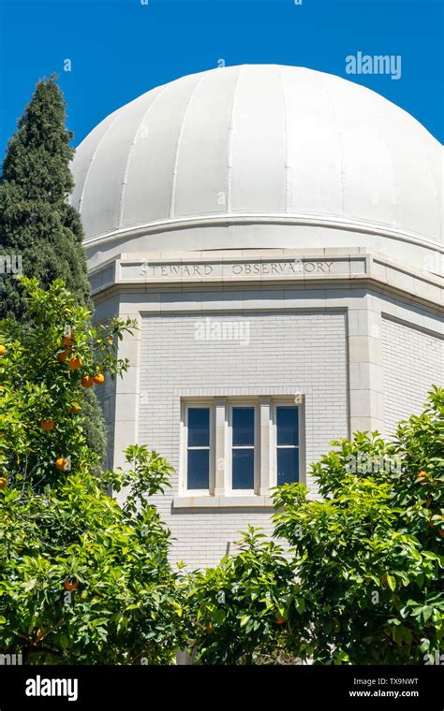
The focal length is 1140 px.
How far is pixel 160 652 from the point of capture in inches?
547

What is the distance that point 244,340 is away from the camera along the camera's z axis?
21.4m

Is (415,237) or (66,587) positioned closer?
(66,587)

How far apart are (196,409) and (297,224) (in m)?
4.87

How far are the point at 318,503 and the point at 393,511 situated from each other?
0.90 m

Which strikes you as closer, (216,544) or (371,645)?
(371,645)

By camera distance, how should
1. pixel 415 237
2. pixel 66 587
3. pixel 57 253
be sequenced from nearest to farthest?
pixel 66 587
pixel 57 253
pixel 415 237

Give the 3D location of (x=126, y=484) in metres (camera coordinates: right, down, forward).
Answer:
(-1.23, 1.66, 14.74)

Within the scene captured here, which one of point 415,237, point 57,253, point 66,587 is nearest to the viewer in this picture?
point 66,587

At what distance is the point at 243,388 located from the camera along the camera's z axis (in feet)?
69.2

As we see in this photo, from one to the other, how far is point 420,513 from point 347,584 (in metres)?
1.10

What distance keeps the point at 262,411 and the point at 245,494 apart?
1560 mm

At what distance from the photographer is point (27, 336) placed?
15.5 metres

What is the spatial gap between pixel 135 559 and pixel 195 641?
133 cm

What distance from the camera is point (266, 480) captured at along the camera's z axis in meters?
20.6

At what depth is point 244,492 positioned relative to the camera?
20719 mm

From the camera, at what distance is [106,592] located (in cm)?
1245

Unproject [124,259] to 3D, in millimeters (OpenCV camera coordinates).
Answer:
(-1917, -1880, 22344)

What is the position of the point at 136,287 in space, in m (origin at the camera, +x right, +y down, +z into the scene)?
(-1.65, -1.31, 22.00)

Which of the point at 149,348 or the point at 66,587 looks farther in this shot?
the point at 149,348

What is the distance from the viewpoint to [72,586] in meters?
12.2

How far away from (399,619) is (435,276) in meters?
12.4

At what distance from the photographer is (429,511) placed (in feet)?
40.5
